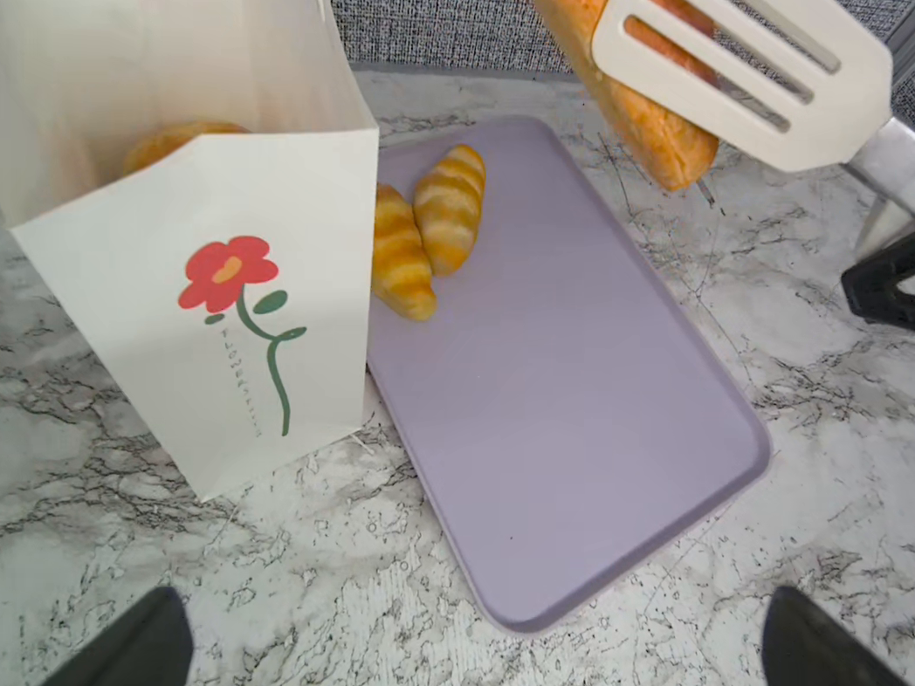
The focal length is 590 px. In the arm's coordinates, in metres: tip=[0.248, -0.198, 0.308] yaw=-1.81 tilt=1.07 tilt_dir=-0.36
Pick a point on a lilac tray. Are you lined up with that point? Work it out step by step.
Lilac tray: at (581, 430)
Going straight down, the gripper lands at: (351, 682)
Gap right in the picture ≈ 0.156 m
Gap up in the picture ≈ 0.151 m
Picture right, in the arm's axes = (cos(yaw), sin(yaw)) = (cos(-1.81), sin(-1.81)) = (-0.237, -0.972)
Picture up, in the arm's axes = (-sin(yaw), cos(yaw)) = (0.972, -0.237)
Move = gap right · picture right + gap up · picture up = 0.156 · (-0.237, -0.972) + 0.151 · (0.972, -0.237) = (0.110, -0.187) m
Target = tip + move = (0.248, -0.198) + (0.110, -0.187) = (0.358, -0.385) m
Distance to move = √(0.110² + (-0.187)²) = 0.217 m
Lined up (within 0.02 m)? 0.217 ≥ 0.02, so no
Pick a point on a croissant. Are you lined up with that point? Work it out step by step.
Croissant: at (453, 187)
Going straight down, the gripper lands at: (351, 682)
Gap right in the picture ≈ 0.049 m
Gap up in the picture ≈ 0.328 m
Picture right, in the arm's axes = (cos(yaw), sin(yaw)) = (cos(-1.81), sin(-1.81)) = (-0.237, -0.972)
Picture up, in the arm's axes = (-sin(yaw), cos(yaw)) = (0.972, -0.237)
Move = gap right · picture right + gap up · picture up = 0.049 · (-0.237, -0.972) + 0.328 · (0.972, -0.237) = (0.307, -0.125) m
Target = tip + move = (0.248, -0.198) + (0.307, -0.125) = (0.555, -0.323) m
Distance to move = √(0.307² + (-0.125)²) = 0.331 m
Lined up (within 0.02 m)? 0.331 ≥ 0.02, so no
